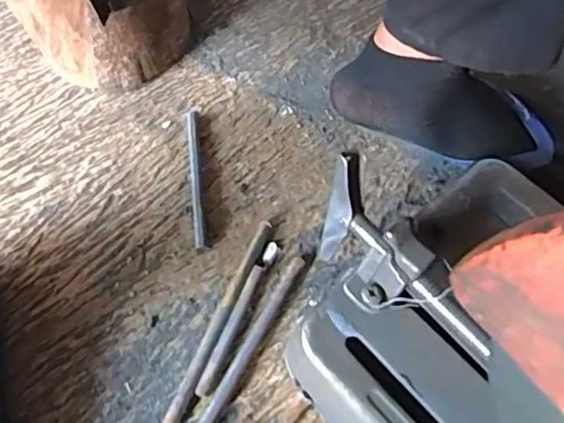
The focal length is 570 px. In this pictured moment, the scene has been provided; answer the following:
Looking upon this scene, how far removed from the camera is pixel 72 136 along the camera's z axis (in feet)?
1.885

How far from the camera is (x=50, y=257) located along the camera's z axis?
1.696 ft

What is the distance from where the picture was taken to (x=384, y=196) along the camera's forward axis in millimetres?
584

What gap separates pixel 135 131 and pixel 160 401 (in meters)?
0.266

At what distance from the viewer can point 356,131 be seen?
1.989 ft

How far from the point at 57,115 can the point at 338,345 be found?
1.219 ft

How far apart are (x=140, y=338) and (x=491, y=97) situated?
0.399m

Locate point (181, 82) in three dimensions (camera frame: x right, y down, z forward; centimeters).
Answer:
(-11.4, -14.5, 61.4)

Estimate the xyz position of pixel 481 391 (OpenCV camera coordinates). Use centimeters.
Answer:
(14.0, 12.6, 45.0)

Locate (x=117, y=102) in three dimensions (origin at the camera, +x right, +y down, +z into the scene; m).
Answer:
(-0.182, -0.120, 0.596)

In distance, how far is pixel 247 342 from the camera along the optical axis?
503 millimetres

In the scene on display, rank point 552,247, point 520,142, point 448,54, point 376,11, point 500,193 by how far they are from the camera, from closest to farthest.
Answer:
point 552,247, point 448,54, point 500,193, point 520,142, point 376,11

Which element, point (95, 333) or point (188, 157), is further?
point (188, 157)

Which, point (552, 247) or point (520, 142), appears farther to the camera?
point (520, 142)

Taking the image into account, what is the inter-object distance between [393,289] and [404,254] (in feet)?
0.143

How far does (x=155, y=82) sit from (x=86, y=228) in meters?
0.182

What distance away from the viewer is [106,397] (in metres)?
0.473

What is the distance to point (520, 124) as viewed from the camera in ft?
1.876

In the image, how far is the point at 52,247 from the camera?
522mm

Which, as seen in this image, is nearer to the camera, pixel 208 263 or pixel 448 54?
pixel 448 54

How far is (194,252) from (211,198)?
0.191ft

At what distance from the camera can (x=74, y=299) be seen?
1.652 ft

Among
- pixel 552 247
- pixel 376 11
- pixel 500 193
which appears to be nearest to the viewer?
pixel 552 247
